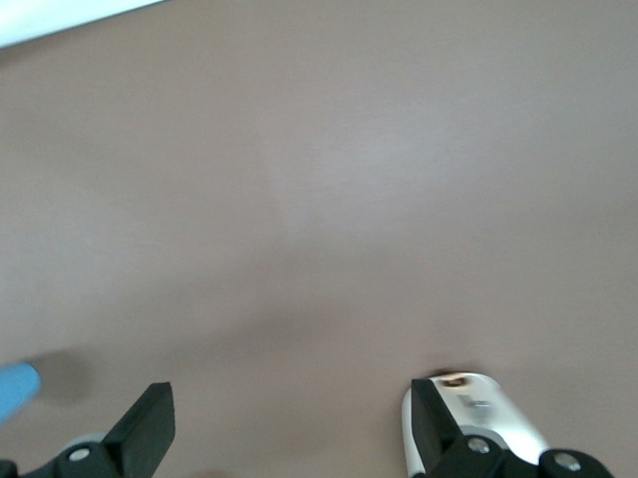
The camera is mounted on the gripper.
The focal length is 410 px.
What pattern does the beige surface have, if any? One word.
Plain
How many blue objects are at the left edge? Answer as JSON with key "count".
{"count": 1}
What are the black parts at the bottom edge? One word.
Gripper
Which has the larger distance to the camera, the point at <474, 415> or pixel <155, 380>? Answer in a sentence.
Pixel <155, 380> lies farther out.
